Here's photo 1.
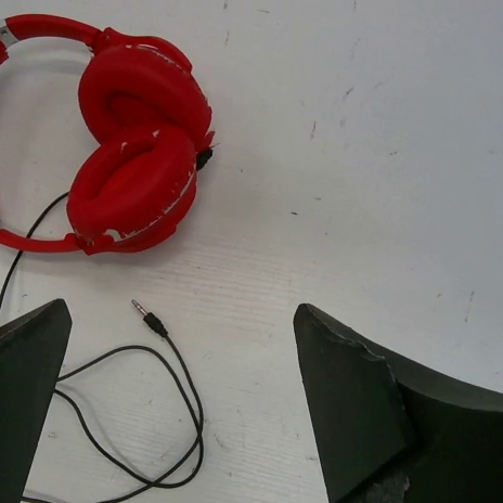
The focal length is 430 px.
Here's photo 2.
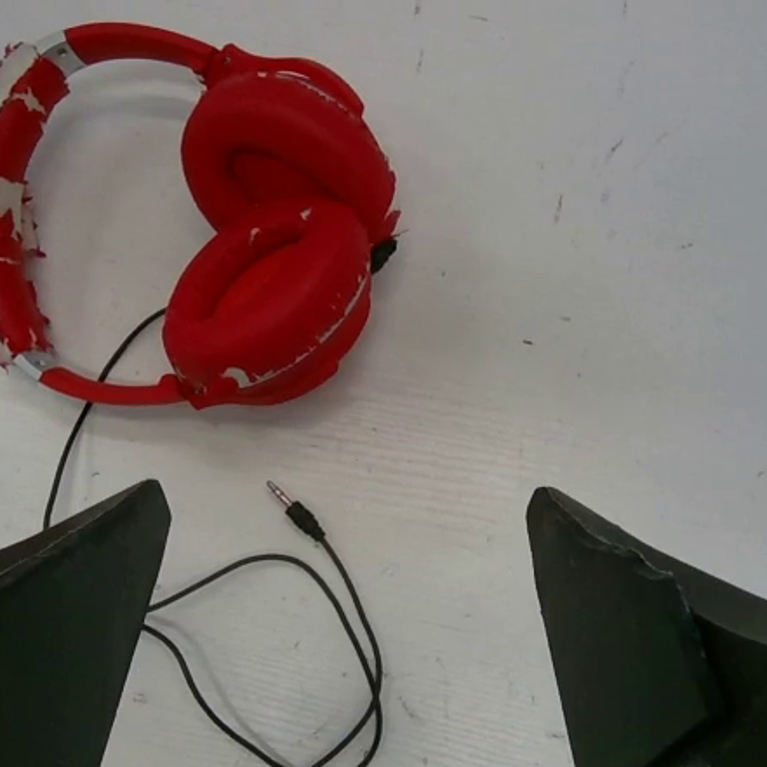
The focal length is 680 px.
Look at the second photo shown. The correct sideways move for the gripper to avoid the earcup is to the right.
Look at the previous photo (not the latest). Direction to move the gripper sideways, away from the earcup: right.
